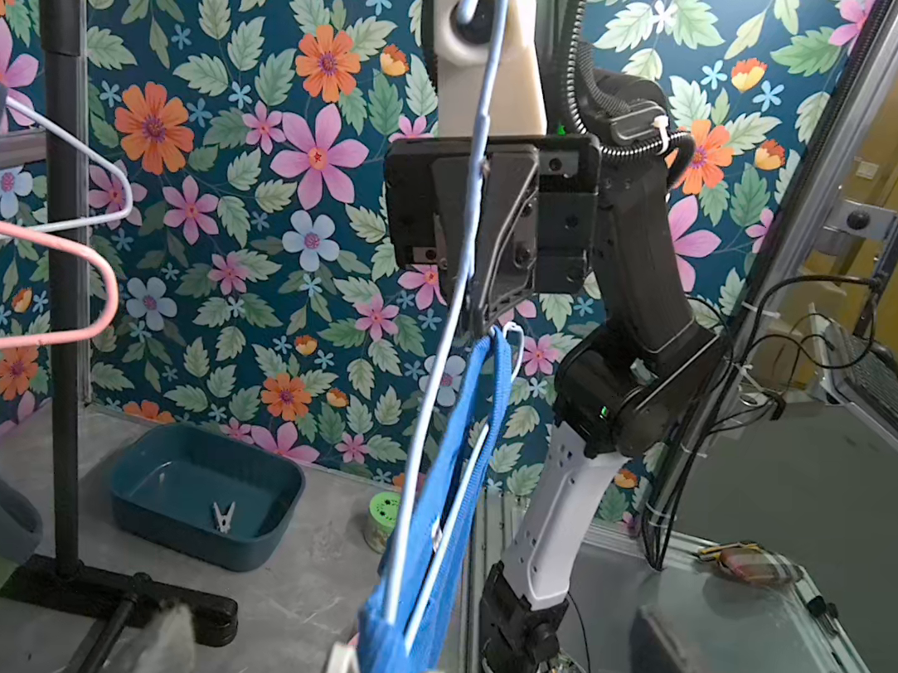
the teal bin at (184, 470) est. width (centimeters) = 17.7
